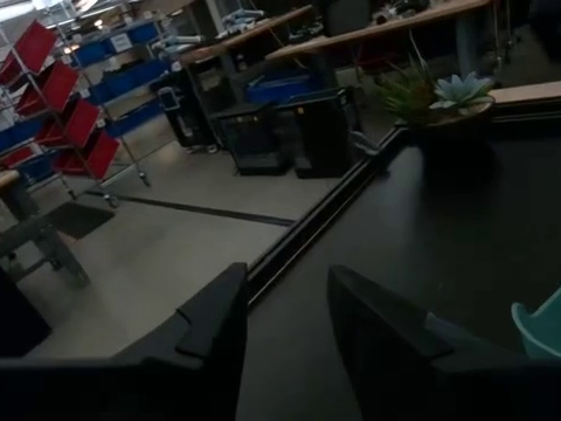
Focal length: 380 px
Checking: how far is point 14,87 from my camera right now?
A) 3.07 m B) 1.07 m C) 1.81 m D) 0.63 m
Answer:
A) 3.07 m
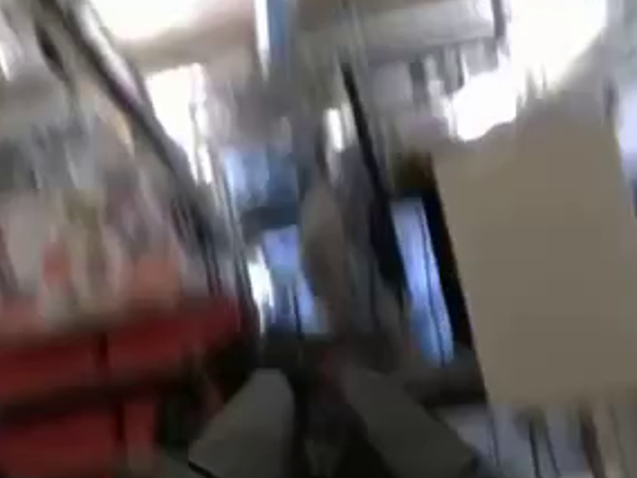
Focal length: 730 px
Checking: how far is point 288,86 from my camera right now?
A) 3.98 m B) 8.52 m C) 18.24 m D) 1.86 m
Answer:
A) 3.98 m
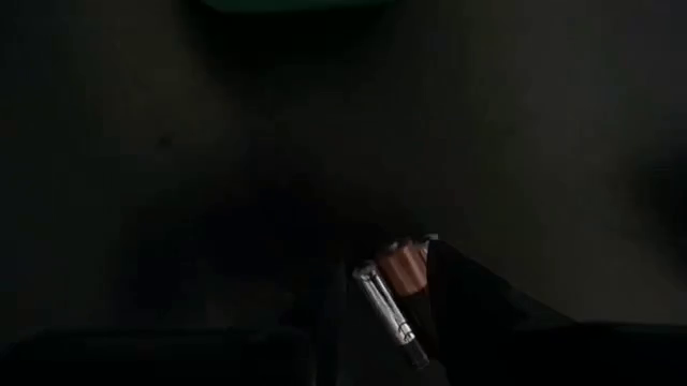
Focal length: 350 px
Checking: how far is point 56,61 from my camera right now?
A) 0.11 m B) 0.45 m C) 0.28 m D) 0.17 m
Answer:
A) 0.11 m
